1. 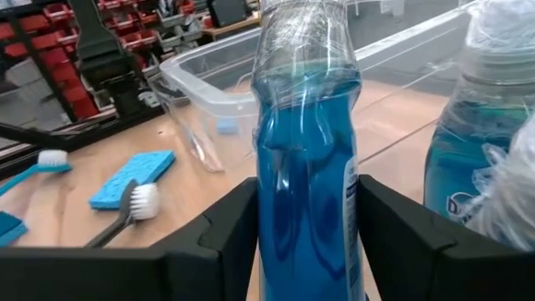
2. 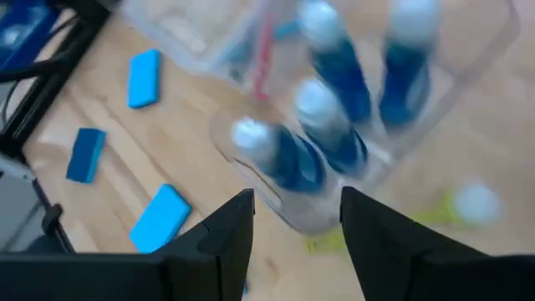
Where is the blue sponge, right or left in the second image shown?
left

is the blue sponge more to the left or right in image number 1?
left

